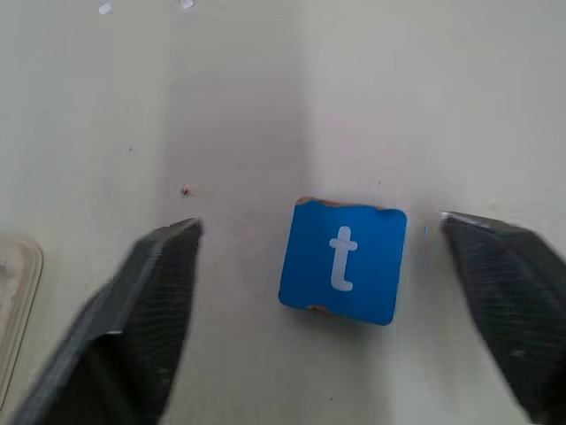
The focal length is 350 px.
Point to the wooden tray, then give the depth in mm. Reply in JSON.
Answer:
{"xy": [16, 293], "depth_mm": 118}

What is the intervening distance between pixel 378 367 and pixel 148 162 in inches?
3.98

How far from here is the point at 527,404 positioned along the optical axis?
0.212 feet

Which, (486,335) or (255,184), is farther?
(255,184)

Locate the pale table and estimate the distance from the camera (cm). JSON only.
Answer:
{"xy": [266, 88], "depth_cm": 12.5}

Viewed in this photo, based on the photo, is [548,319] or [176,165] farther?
[176,165]

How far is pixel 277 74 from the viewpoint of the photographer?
0.125 m

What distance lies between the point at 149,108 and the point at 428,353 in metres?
0.124

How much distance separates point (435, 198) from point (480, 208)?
0.013 meters

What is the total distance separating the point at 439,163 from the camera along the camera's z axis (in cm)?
10.7

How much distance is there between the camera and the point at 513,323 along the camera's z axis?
2.72 inches

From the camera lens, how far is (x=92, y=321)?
0.060m

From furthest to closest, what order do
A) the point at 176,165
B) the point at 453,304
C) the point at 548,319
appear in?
the point at 176,165 > the point at 453,304 > the point at 548,319

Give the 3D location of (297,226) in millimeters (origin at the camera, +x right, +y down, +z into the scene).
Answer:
(5, 4, 98)

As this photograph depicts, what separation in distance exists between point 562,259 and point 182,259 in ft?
0.262

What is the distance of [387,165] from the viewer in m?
0.110

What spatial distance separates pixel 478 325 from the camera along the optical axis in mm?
80

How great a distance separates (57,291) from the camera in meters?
0.118

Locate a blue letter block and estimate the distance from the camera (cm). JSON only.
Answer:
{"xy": [344, 262], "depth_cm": 9.2}

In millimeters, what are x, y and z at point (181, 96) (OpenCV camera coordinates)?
(-36, -43, 130)
